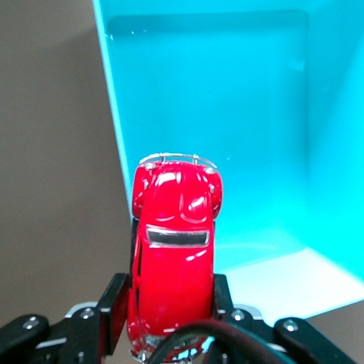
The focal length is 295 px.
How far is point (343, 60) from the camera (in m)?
0.29
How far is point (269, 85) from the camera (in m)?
0.33
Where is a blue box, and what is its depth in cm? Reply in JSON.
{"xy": [340, 152], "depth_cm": 32.1}
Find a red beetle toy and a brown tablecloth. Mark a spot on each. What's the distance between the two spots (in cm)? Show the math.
Red beetle toy: at (174, 251), depth ≈ 13.1 cm
Brown tablecloth: at (23, 152), depth ≈ 26.2 cm
Difference in the image plane ≈ 15.5 cm
Depth difference = 26.2 - 13.1 = 13.1 cm
Straight-line distance = √(difference in the image plane² + depth difference²) = √(15.5² + 13.1²) = 20.3 cm
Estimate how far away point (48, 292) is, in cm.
29.4
